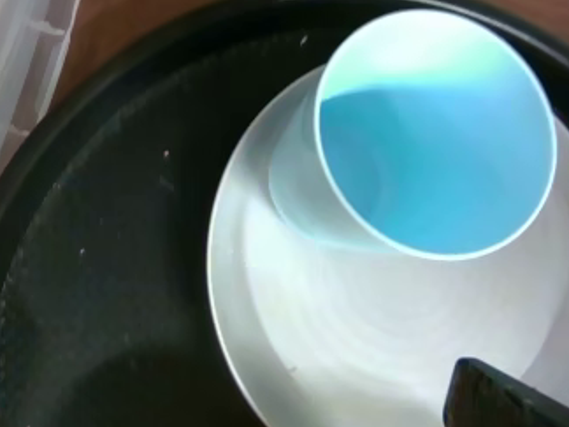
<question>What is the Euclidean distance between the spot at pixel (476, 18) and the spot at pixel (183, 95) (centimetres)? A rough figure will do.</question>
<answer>Roughly 14 cm in a straight line.</answer>
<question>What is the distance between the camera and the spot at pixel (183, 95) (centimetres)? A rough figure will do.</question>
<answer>The spot at pixel (183, 95) sits about 25 cm away.</answer>
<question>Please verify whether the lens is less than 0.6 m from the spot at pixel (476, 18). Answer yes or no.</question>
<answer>Yes.</answer>
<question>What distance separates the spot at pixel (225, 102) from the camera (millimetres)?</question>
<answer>Close to 255 mm.</answer>
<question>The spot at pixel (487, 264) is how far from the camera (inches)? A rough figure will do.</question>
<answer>It's 11 in away.</answer>
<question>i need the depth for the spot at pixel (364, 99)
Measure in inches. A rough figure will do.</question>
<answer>About 9 in from the camera.</answer>
